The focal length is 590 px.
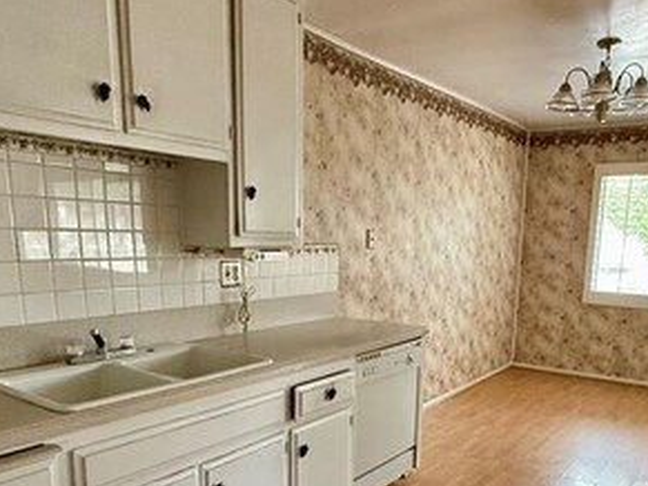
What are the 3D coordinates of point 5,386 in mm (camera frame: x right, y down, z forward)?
(-911, 431, 1758)

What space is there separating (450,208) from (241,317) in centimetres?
233

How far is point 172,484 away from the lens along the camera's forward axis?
179 cm

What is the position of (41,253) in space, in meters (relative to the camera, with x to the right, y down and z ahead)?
(-0.93, 0.06, 2.11)

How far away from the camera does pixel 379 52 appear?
3.60 metres

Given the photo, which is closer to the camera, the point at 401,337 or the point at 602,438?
the point at 401,337

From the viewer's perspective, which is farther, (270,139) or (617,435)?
(617,435)

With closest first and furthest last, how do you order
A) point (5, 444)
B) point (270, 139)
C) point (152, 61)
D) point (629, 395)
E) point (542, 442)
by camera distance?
point (5, 444), point (152, 61), point (270, 139), point (542, 442), point (629, 395)

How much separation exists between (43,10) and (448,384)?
3.75m

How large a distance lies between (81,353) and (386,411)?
1400 millimetres

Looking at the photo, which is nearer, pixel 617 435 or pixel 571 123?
pixel 617 435

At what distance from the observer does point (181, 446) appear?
181 centimetres

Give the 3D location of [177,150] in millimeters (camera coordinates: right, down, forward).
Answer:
(-485, -289, 2160)

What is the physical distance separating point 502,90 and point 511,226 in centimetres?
161

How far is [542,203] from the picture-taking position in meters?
5.59

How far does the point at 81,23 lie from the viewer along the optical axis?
1.90 meters

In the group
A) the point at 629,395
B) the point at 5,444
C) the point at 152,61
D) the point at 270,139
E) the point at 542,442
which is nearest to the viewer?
the point at 5,444

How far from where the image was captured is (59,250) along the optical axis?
2156mm

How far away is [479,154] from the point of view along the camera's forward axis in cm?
490

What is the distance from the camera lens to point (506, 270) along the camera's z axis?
5484mm

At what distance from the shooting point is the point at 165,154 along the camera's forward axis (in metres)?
2.30

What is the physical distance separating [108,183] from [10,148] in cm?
33

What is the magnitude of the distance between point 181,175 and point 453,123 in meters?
2.61
